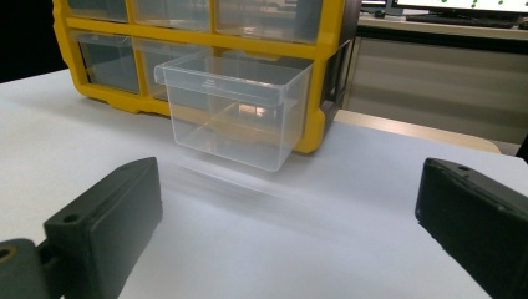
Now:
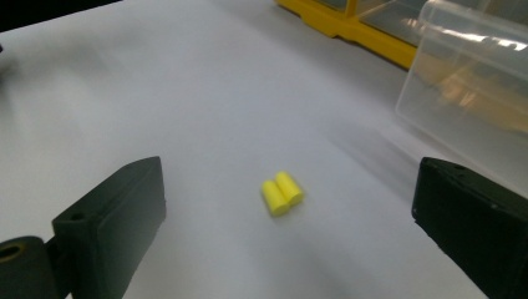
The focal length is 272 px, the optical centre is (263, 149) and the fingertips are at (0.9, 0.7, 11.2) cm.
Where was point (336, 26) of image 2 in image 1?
[136, 104]
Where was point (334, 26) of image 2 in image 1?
[134, 104]
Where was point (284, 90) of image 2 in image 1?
[93, 153]
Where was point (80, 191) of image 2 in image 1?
out of view
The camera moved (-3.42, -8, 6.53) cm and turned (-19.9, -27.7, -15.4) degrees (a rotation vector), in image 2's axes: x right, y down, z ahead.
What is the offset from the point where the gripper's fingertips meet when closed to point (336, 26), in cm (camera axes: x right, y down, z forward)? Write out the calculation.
In image 1: (136, 104)
Lens distortion: small
With the camera's turn undone = (136, 104) rotated by (19.9, 27.7, 15.4) degrees = (299, -12)
Shift in y = -12 - 26 = -38 px
Pixels from centre = -12 - 149 = -161 px
Depth = (focal length × move down - pixels from centre × move ahead) / shift = (272 × (-8) - (-161) × 6.53) / (-38) = (-2176 - (-1051.33)) / (-38) = -1124.67 / (-38) = 29.6 cm
Right of the camera = (x - centre x) × depth / focal length = (336 - 263) × 29.6 / 272 = 7.9 cm
Down from the camera = (y - centre y) × depth / focal length = (26 - 149) × 29.6 / 272 = -13.4 cm
Offset = (right, down, depth) - fingertips = (7.9, -13.4, 29.6) - (0.9, 0.7, 11.2) = (7.0, -14.1, 18.4) cm
Is that point where the fingertips would close? no
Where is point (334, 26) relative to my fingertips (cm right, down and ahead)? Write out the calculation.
In image 1: (134, 104)
Lens distortion: small
With the camera's turn undone = (134, 104) rotated by (19.9, 27.7, 15.4) degrees = (297, -12)
Shift in y = -12 - 26 = -38 px
Pixels from centre = -12 - 149 = -161 px
Depth = (focal length × move down - pixels from centre × move ahead) / shift = (272 × (-8) - (-161) × 6.53) / (-38) = (-2176 - (-1051.33)) / (-38) = -1124.67 / (-38) = 29.6 cm
Right of the camera = (x - centre x) × depth / focal length = (334 - 263) × 29.6 / 272 = 7.7 cm
Down from the camera = (y - centre y) × depth / focal length = (26 - 149) × 29.6 / 272 = -13.4 cm
Offset = (right, down, depth) - fingertips = (7.7, -13.4, 29.6) - (0.9, 0.7, 11.2) = (6.8, -14.1, 18.4) cm
Is that point where the fingertips would close? no
